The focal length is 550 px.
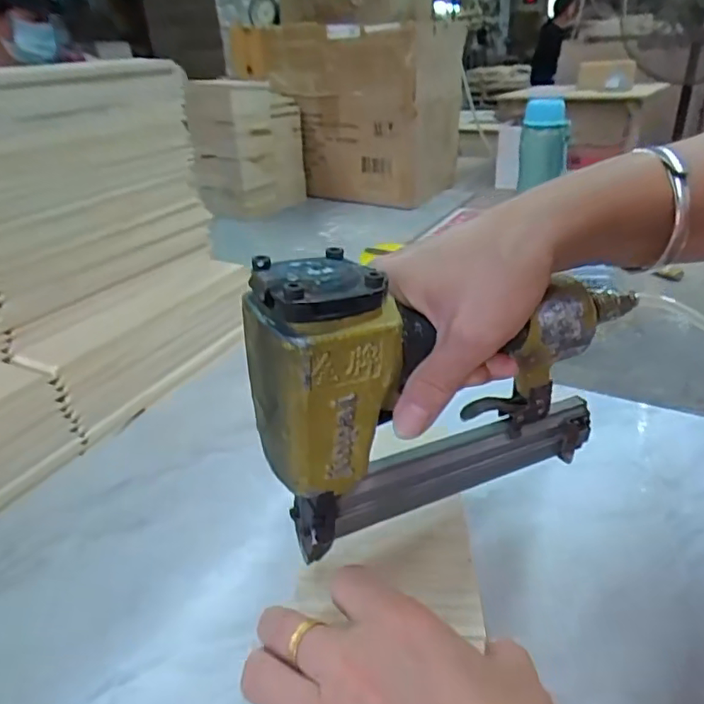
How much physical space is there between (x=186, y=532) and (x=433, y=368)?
0.272 m

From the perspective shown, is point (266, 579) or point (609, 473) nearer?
point (266, 579)

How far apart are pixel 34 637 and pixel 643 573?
40.4 cm

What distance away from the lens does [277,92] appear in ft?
3.925

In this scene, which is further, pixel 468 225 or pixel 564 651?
pixel 564 651

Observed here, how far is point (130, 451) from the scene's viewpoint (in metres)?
0.512

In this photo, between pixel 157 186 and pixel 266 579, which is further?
pixel 157 186

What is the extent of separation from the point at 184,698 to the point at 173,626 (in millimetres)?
50

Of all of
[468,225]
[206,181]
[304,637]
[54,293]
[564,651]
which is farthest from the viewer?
[206,181]

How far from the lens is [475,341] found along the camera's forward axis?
0.249 metres

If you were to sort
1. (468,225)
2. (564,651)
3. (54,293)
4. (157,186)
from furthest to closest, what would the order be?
(157,186) → (54,293) → (564,651) → (468,225)

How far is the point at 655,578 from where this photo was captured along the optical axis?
374 millimetres

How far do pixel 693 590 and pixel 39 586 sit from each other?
443 millimetres

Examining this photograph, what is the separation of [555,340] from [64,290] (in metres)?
0.451

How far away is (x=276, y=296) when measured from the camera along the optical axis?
0.218m

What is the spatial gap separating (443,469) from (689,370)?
407 mm

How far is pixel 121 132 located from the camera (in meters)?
0.550

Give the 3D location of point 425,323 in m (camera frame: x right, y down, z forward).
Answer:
(0.035, -0.014, 0.268)

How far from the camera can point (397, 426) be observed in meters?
0.270

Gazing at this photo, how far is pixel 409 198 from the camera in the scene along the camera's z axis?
4.302 ft

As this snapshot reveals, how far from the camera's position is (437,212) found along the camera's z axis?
119.2 centimetres

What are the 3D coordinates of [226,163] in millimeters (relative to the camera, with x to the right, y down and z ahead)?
(-259, -388, 1140)

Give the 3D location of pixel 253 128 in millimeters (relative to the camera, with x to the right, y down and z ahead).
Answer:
(-195, -445, 1102)
